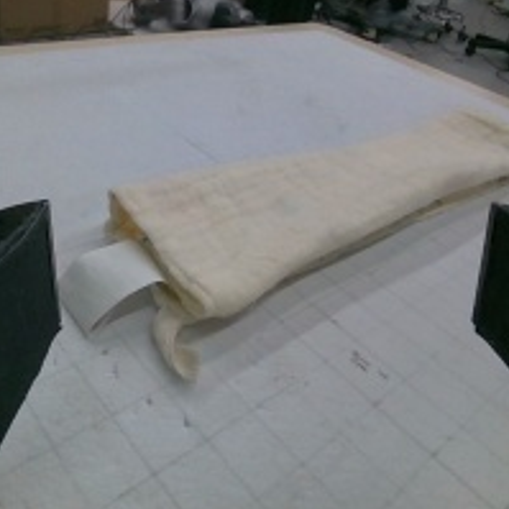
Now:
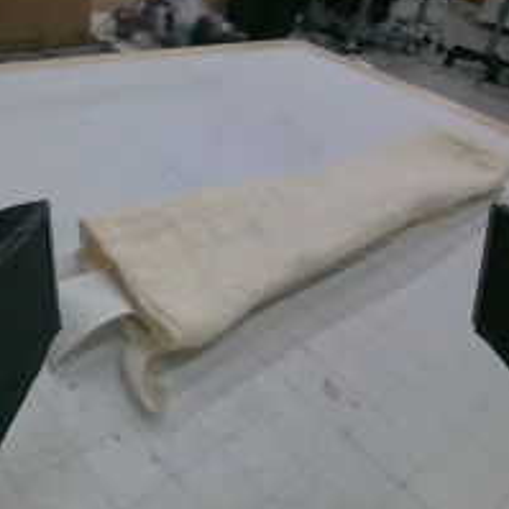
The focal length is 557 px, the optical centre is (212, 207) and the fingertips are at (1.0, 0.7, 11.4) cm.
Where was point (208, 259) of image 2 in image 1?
[237, 232]
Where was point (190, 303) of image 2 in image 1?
[220, 273]
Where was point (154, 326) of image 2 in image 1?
[185, 294]
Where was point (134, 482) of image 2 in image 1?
[167, 443]
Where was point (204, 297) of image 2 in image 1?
[234, 268]
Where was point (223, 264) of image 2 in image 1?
[252, 237]
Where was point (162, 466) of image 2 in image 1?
[194, 430]
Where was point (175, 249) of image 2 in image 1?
[204, 221]
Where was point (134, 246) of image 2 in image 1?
[163, 217]
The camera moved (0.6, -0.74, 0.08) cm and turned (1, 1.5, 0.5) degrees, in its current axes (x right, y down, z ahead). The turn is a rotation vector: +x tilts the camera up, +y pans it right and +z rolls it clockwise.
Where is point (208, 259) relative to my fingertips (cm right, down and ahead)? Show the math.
Match in image 1: (237, 232)
Lens distortion: small
With the camera's turn undone = (237, 232) rotated by (-1, -1.5, -0.5) degrees = (223, 242)
Shift in y = 242 - 259 = -17 px
Pixels from centre = 242 - 207 = 35 px
Depth = (focal length * move down - pixels from centre * move ahead) / shift = (557 * (-0.74) - 35 * 0.08) / (-17) = (-412.18 - 2.8) / (-17) = -414.98 / (-17) = 24.4 cm
Right of the camera = (x - centre x) * depth / focal length = (208 - 212) * 24.4 / 557 = -0.2 cm
Down from the camera = (y - centre y) * depth / focal length = (259 - 207) * 24.4 / 557 = 2.3 cm
From the fingertips = (right, down, depth) - fingertips = (-0.2, 2.3, 24.4) - (1.0, 0.7, 11.4) = (-1.2, 1.6, 13.0) cm
Is that point where the fingertips would close? no
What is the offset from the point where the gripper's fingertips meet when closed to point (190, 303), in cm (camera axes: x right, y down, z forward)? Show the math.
Match in image 1: (220, 273)
Lens distortion: small
With the camera's turn undone = (220, 273) rotated by (-1, -1.5, -0.5) degrees = (206, 283)
Shift in y = 283 - 303 = -20 px
Pixels from centre = 283 - 207 = 76 px
Depth = (focal length * move down - pixels from centre * move ahead) / shift = (557 * (-0.74) - 76 * 0.08) / (-20) = (-412.18 - 6.08) / (-20) = -418.26 / (-20) = 20.9 cm
Right of the camera = (x - centre x) * depth / focal length = (190 - 212) * 20.9 / 557 = -0.8 cm
Down from the camera = (y - centre y) * depth / focal length = (303 - 207) * 20.9 / 557 = 3.6 cm
From the fingertips = (right, down, depth) - fingertips = (-0.8, 3.6, 20.9) - (1.0, 0.7, 11.4) = (-1.8, 2.9, 9.5) cm
Is that point where the fingertips would close? no
